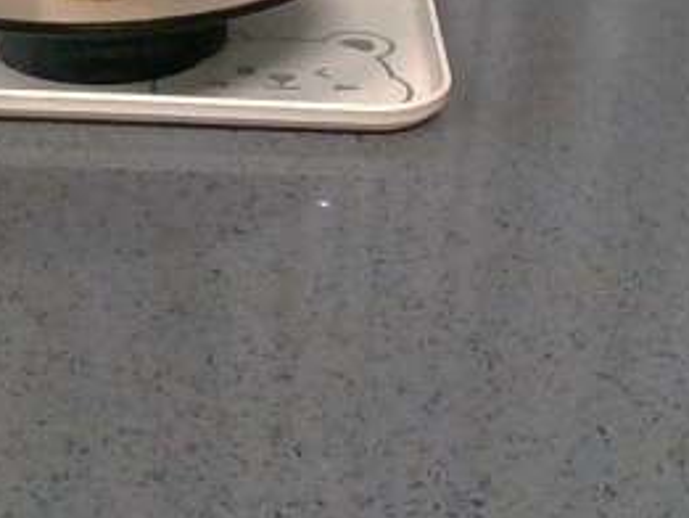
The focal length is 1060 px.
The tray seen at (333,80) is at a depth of 46 centimetres.
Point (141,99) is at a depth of 41 centimetres.
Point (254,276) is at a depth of 34 centimetres.
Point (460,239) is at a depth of 37 centimetres.
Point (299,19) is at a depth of 53 centimetres.
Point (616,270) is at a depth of 36 centimetres.
